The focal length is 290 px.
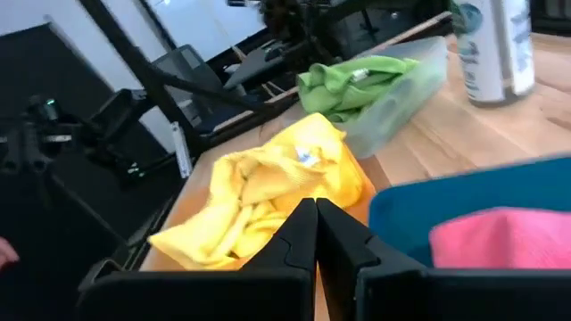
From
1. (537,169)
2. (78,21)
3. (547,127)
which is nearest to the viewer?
(537,169)

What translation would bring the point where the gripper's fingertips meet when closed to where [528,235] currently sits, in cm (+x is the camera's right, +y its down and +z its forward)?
(11.8, 2.2, 4.7)

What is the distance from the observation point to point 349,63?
46.7cm

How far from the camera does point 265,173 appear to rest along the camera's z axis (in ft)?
1.033

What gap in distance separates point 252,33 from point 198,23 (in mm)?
596

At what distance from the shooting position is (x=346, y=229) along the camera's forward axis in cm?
7.8

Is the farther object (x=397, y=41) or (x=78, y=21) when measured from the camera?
(x=78, y=21)

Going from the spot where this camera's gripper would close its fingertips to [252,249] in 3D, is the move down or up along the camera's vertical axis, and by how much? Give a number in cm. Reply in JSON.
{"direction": "down", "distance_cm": 7.0}

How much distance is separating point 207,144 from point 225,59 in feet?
9.086

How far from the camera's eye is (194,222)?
0.308m

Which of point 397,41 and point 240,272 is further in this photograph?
point 397,41

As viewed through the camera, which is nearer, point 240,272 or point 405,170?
point 240,272

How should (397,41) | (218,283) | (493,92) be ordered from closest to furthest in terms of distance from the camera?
(218,283) → (493,92) → (397,41)

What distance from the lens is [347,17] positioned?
101.4cm

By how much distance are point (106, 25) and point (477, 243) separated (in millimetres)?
783

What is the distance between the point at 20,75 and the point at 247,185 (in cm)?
251.8

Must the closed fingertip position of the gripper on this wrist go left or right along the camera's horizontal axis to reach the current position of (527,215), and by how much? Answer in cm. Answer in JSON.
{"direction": "right", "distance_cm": 13.0}

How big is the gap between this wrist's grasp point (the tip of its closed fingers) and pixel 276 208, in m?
0.209

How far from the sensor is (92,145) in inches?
29.75

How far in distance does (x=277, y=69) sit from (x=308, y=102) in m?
0.651

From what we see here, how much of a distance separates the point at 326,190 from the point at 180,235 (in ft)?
0.520

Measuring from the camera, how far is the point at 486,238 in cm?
17.6

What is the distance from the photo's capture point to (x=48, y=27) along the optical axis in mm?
2248

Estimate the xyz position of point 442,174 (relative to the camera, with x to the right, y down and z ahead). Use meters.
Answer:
(0.171, 0.014, 0.329)

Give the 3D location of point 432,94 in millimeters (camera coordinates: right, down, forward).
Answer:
(230, -111, 472)

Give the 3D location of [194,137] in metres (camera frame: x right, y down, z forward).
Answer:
(-0.261, -0.066, 0.785)

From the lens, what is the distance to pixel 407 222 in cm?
25.9
